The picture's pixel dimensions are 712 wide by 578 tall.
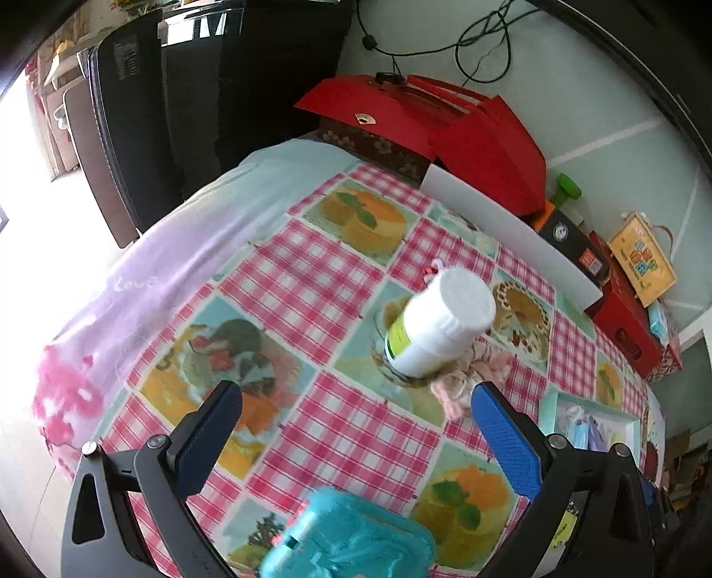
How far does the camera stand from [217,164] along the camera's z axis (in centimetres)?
57.3

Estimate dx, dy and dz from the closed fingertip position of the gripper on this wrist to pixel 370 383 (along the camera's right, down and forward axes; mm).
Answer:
(14, 34, 103)

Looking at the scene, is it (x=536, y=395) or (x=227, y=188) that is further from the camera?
(x=227, y=188)

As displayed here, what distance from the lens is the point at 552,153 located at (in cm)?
46.8

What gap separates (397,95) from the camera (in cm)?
44.2

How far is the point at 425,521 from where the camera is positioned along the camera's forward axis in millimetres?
176

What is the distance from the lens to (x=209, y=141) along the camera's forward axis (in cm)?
49.7

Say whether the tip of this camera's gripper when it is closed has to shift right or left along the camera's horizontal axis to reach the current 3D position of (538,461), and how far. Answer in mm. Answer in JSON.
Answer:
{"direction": "right", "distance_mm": 53}

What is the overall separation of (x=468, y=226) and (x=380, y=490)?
362mm

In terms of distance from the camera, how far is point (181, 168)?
19.81 inches

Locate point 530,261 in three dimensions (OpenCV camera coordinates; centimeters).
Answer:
(31.0, -7.9, 40.7)

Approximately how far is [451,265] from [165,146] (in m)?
0.589

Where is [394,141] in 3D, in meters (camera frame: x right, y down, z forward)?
(0.069, -0.291, 0.417)

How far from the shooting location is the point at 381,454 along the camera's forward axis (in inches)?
7.97

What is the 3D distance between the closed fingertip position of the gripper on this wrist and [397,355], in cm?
10.0

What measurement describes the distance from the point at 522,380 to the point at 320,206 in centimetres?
32.2

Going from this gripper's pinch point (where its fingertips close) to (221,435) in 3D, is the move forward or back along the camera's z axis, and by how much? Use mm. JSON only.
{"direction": "back", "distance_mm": 45}

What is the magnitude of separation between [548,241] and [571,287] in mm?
105

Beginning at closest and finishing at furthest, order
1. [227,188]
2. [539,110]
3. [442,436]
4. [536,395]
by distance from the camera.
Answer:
[442,436], [536,395], [227,188], [539,110]

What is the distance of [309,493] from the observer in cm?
17.5

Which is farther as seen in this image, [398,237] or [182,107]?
[182,107]

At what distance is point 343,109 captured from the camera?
0.432 metres

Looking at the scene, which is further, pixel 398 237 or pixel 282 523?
pixel 398 237

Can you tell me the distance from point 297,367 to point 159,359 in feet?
0.408

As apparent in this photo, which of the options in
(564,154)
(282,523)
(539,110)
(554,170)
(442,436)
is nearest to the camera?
(282,523)

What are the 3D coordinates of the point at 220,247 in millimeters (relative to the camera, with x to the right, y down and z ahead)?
(-141, -61, 257)

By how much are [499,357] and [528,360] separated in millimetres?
75
